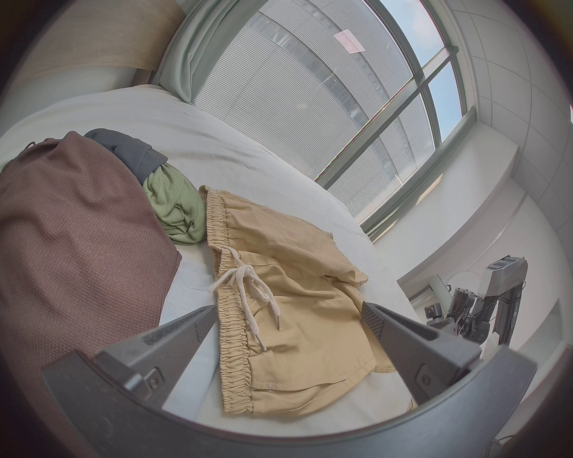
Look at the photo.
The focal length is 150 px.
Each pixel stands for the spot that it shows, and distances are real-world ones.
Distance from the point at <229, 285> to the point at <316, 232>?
34.8 centimetres.
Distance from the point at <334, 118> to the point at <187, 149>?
126.0 centimetres.
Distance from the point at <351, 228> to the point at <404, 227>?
125.8 centimetres.
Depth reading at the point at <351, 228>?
98.2 centimetres.
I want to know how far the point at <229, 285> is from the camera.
17.3 centimetres.
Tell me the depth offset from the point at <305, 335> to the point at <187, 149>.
10.8 centimetres.
